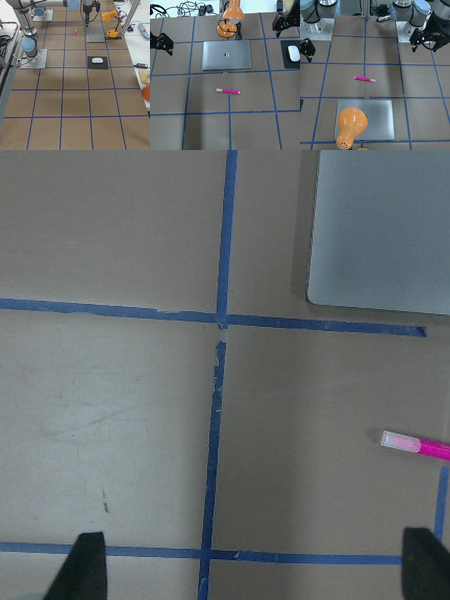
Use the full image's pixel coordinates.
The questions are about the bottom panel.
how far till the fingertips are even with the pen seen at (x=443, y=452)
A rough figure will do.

0.33 meters

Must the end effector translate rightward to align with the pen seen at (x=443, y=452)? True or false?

true

